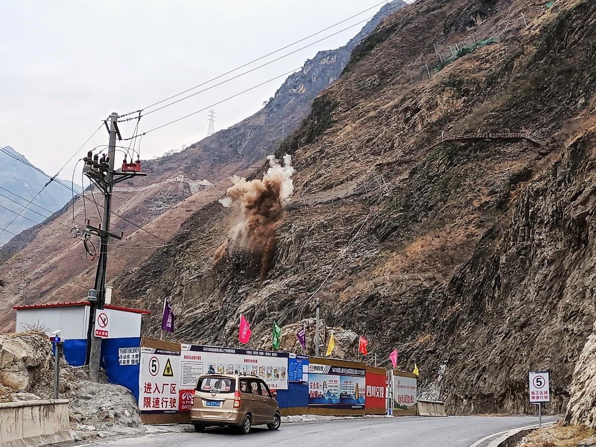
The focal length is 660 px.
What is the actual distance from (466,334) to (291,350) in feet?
35.7

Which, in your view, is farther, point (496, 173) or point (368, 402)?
point (496, 173)

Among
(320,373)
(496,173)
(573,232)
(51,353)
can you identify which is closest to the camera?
(51,353)

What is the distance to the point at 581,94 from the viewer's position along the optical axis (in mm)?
51565

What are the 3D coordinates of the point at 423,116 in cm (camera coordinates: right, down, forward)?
(1301, -1106, 6852)

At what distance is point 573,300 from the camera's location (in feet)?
104

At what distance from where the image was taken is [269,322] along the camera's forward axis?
5181 cm

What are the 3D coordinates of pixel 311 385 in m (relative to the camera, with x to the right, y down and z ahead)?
(0.50, 6.10, 24.84)

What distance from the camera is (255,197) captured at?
70.9 m

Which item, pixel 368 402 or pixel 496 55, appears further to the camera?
pixel 496 55

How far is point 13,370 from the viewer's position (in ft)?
48.0

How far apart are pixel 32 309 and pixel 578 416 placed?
16.1 m

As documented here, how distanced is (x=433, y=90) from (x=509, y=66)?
8.71m

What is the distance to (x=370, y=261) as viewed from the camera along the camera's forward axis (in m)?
53.5

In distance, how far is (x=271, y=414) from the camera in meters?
17.6

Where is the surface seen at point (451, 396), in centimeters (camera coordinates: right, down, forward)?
(879, 989, 3771)

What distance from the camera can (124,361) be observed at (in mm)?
17578

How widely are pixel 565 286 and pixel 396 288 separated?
16534mm

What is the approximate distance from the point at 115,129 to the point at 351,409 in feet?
49.7

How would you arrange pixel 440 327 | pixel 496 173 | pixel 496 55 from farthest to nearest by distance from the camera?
pixel 496 55 > pixel 496 173 > pixel 440 327

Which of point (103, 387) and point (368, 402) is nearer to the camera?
point (103, 387)

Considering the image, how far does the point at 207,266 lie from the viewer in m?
71.4

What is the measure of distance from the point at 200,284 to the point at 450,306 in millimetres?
32871
